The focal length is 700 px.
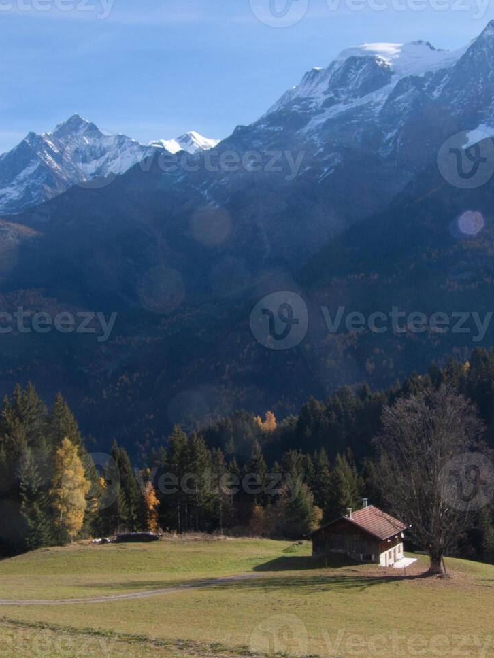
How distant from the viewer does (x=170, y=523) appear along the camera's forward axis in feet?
259

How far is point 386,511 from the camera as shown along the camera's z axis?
7190cm

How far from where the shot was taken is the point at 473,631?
3138 centimetres

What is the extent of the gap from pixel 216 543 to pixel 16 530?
18.3 m

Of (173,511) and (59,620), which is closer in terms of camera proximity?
(59,620)

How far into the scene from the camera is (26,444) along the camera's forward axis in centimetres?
6984

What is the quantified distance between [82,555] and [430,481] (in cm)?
2969

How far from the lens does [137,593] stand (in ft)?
139

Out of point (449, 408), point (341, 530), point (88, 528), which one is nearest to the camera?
point (449, 408)

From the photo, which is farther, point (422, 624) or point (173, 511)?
point (173, 511)

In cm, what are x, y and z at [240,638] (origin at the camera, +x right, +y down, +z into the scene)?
(-27, 1303, 2924)

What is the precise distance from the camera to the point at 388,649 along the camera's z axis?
2791 centimetres

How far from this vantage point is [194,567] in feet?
182

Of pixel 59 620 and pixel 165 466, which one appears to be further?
pixel 165 466

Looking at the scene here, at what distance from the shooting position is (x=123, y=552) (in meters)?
59.6

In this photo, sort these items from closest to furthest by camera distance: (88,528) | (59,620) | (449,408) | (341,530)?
(59,620) → (449,408) → (341,530) → (88,528)

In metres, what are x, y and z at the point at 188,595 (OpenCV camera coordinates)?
(-3.44, 15.75, 41.12)

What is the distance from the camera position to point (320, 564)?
5362cm

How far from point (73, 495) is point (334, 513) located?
27.5 m

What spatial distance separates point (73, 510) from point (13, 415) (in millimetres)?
13167

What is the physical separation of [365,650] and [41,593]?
22078 mm

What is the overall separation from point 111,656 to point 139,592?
19.1m

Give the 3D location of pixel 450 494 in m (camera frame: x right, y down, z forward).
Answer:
(13.62, 11.09, 46.54)
